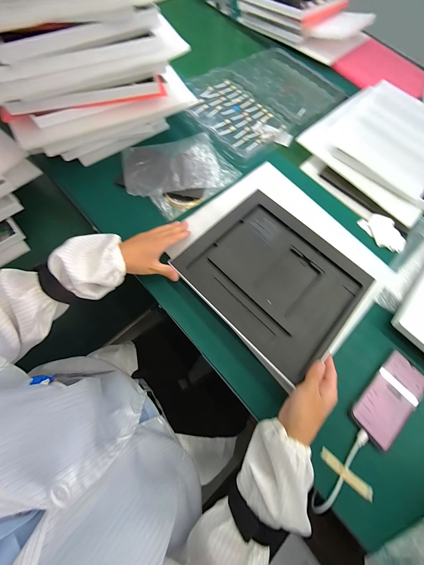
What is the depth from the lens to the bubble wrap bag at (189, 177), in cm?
51.7
